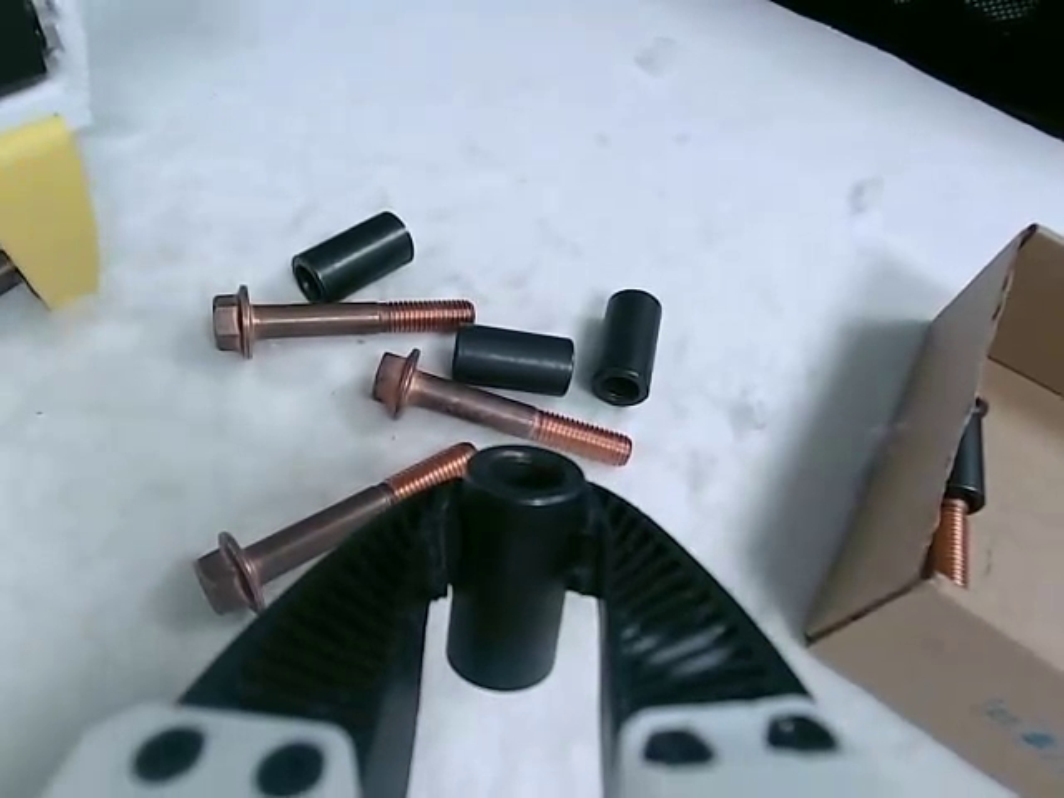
Prompt: Jaw opening for the black sleeve seen at (511, 582) in cm?
Response: 1.9

Prompt: What length does the black sleeve seen at (511, 582) have in cm?
Response: 4.3

Prompt: How far does the camera sit from the black sleeve seen at (511, 582) in cm?
Response: 12.2

